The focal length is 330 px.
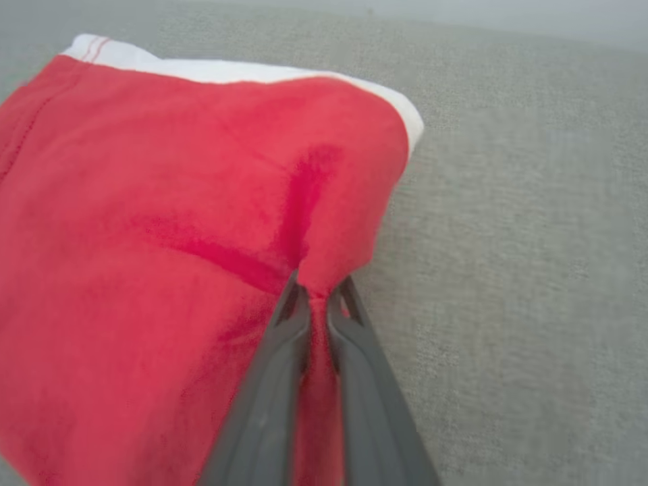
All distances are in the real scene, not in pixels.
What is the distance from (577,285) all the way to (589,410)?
0.155 feet

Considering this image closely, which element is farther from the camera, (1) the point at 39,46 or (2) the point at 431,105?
(1) the point at 39,46

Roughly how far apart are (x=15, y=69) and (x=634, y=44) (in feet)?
1.289

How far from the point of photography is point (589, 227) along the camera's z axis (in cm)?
13.5

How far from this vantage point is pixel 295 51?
19.8cm

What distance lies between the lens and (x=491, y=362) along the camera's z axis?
121 mm

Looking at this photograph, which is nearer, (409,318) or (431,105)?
(409,318)

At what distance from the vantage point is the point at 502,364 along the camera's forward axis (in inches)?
4.73

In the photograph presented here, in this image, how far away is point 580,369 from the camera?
11.6 cm

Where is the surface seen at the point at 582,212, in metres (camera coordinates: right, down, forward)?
(0.111, -0.013, 0.138)

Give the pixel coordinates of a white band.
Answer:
(223, 68)

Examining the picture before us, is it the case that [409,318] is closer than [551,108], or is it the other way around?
[409,318]

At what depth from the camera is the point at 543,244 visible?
0.135 metres

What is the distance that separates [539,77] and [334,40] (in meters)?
0.113

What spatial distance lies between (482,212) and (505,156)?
0.032 metres

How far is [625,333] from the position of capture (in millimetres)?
119

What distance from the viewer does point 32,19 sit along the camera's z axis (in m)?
0.247

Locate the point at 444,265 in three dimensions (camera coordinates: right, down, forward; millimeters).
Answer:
(50, 9, 137)
